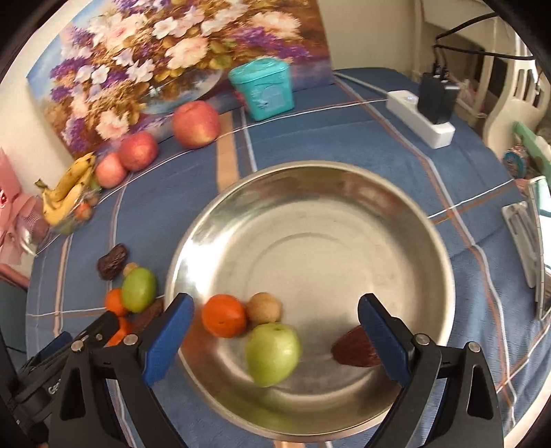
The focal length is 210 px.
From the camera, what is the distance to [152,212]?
252 millimetres

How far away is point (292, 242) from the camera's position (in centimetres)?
19.5

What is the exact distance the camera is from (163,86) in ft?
0.87

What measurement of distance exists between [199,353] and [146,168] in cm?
32.1

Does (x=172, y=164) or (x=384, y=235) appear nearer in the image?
(x=384, y=235)

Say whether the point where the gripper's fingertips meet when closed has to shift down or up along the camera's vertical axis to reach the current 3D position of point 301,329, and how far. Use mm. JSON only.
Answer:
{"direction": "down", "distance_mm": 39}

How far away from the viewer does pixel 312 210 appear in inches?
7.95

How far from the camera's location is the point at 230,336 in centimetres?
15.4

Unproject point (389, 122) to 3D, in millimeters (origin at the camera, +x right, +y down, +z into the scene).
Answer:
(167, -165, 241)

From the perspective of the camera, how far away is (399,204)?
157mm

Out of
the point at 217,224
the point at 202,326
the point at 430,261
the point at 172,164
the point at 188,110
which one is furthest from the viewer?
the point at 172,164

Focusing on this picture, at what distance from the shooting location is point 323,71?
29.5cm

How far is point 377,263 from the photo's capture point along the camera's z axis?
0.548ft

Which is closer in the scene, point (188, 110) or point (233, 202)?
point (233, 202)

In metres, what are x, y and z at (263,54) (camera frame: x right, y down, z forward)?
(-0.019, -0.311, 0.261)

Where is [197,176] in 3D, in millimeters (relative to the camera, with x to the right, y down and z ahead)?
(-101, -79, 257)

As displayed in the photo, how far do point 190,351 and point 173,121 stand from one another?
0.998 feet

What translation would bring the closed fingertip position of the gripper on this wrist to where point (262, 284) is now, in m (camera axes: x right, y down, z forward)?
(-0.012, 0.006, 0.055)

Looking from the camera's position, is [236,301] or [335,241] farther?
[335,241]

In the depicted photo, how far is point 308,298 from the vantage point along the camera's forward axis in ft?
0.56

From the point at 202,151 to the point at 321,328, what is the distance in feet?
0.92

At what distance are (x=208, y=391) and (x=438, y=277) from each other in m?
0.20

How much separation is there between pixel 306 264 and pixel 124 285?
0.19 meters

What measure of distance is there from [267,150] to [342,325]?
0.21 m

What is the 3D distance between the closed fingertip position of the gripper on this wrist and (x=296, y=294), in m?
0.05

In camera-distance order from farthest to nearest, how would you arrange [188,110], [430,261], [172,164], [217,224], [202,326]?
[172,164] → [188,110] → [217,224] → [202,326] → [430,261]

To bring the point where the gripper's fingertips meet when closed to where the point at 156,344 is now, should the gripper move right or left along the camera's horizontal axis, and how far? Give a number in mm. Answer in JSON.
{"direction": "left", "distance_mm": 47}
